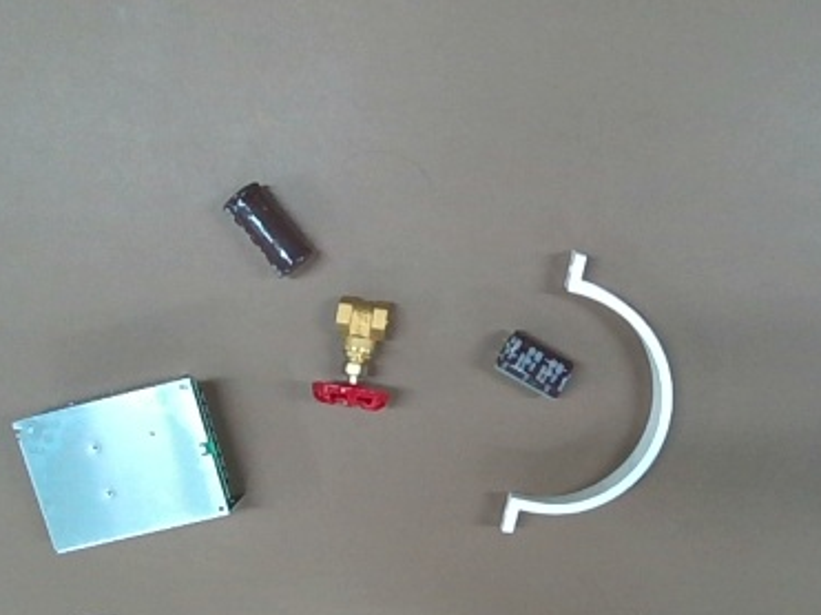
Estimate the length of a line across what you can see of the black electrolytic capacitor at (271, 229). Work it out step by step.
True size ≈ 6.3 cm
Opposite edges: (240, 191), (301, 265)
Apparent size = √((301 - 240)² + (265 - 191)²) = 96 px
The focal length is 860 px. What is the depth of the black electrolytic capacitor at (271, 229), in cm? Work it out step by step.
Distance = focal length × true size / apparent size = 860 × 6.3 / 96 = 56.4 cm
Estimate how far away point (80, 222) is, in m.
0.597
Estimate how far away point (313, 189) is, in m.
0.588
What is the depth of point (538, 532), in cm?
61.7
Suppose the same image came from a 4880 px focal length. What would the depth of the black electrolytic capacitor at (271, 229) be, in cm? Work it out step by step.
Distance = focal length × true size / apparent size = 4880 × 6.3 / 96 = 320.2 cm
